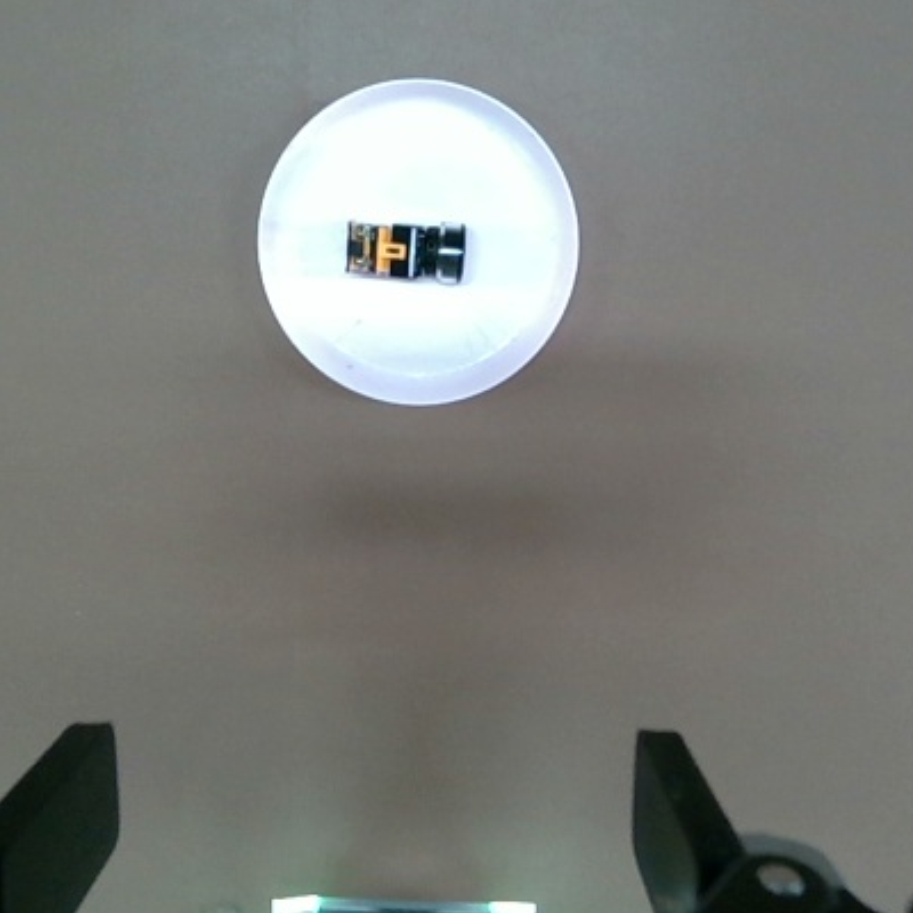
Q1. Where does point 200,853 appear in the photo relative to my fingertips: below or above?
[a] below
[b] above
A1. a

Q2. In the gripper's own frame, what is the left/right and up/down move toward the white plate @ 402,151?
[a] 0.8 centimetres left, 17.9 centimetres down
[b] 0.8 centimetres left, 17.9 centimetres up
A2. b

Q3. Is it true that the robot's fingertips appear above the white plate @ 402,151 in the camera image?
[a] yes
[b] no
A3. b

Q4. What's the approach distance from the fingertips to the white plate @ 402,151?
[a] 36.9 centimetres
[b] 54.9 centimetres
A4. a

